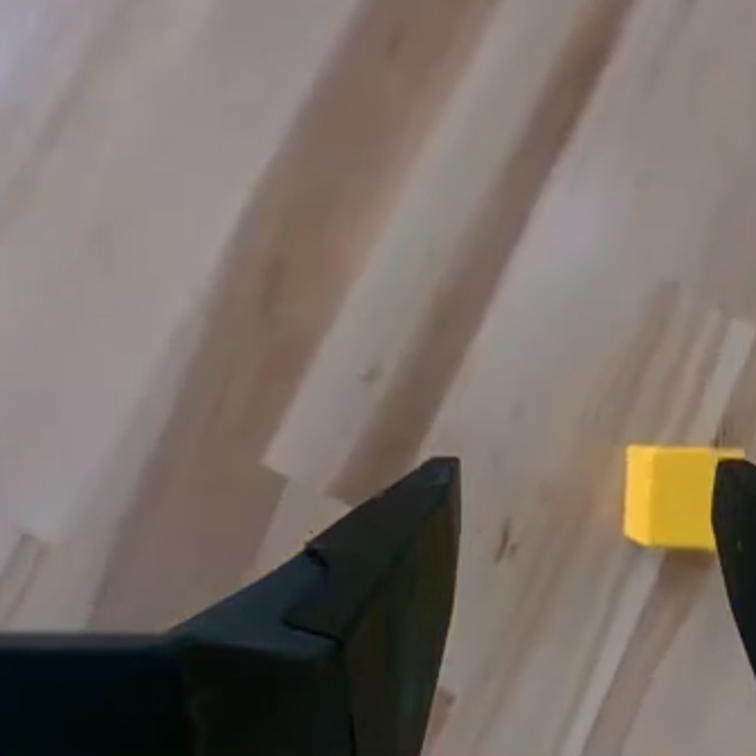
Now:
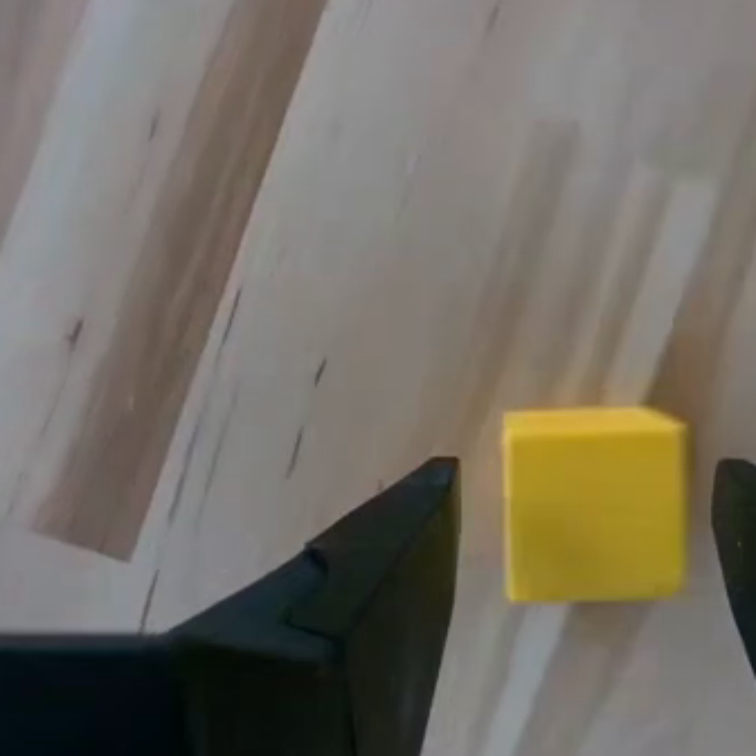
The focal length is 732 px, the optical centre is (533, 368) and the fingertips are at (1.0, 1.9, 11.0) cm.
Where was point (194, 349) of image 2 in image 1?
[440, 395]
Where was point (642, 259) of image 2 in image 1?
[712, 363]
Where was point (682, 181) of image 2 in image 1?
[736, 319]
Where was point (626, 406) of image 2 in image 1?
[699, 448]
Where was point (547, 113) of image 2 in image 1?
[660, 274]
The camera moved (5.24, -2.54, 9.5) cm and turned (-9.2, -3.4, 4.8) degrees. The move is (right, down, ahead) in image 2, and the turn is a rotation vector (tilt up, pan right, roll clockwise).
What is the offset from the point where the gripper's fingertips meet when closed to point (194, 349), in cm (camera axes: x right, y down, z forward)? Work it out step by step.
In image 1: (440, 395)
Lens distortion: small
Corrected for the turn = (440, 395) rotated by (9.2, 3.4, -4.8) degrees = (481, 283)
Parallax in x = 481 − 194 = 287 px
Pixels from centre = 481 − 533 = -52 px
Depth = (focal length × move right − pixels from centre × move ahead) ÷ parallax = (732 × 5.24 − (-52) × 9.5) ÷ 287 = (3835.68 − (-494)) ÷ 287 = 4329.68 ÷ 287 = 15.1 cm
Right of the camera = (x − centre x) × depth ÷ focal length = (194 − 533) × 15.1 ÷ 732 = -7.0 cm
Down from the camera = (y − centre y) × depth ÷ focal length = (349 − 368) × 15.1 ÷ 732 = -0.4 cm
Offset = (right, down, depth) − fingertips = (-7.0, -0.4, 15.1) − (1.0, 1.9, 11.0) = (-8.0, -2.3, 4.1) cm
Between the fingers? no
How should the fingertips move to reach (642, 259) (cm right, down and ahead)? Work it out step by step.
In image 1: (712, 363)
Lens distortion: small
Corrected for the turn = (712, 363) rotated by (9.2, 3.4, -4.8) degrees = (756, 226)
Parallax in x = 756 − 642 = 114 px
Pixels from centre = 756 − 533 = 223 px
Depth = (focal length × move right − pixels from centre × move ahead) ÷ parallax = (732 × 5.24 − 223 × 9.5) ÷ 114 = (3835.68 − 2118.5) ÷ 114 = 1717.18 ÷ 114 = 15.1 cm
Right of the camera = (x − centre x) × depth ÷ focal length = (642 − 533) × 15.1 ÷ 732 = 2.2 cm
Down from the camera = (y − centre y) × depth ÷ focal length = (259 − 368) × 15.1 ÷ 732 = -2.2 cm
Offset = (right, down, depth) − fingertips = (2.2, -2.2, 15.1) − (1.0, 1.9, 11.0) = (1.2, -4.1, 4.1) cm
Between the fingers? no
